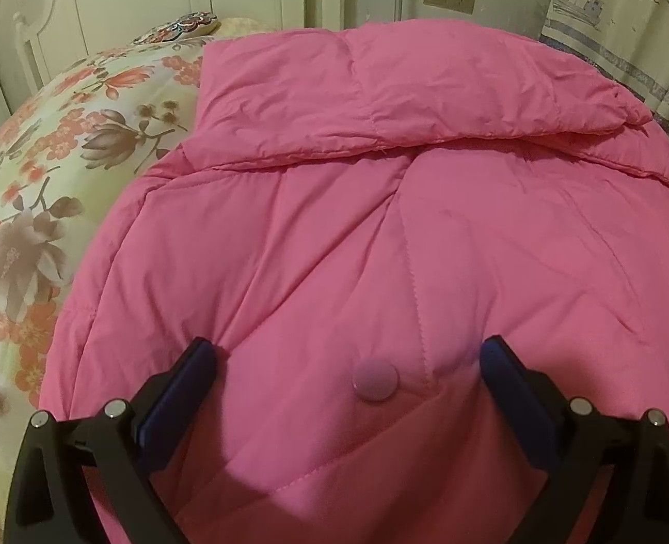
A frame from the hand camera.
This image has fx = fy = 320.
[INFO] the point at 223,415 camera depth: 8.9 cm
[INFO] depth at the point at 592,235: 12.6 cm
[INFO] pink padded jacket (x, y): 401,232
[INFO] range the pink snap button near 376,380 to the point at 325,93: 16.1 cm
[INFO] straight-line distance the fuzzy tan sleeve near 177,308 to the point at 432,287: can't see any fuzzy tan sleeve
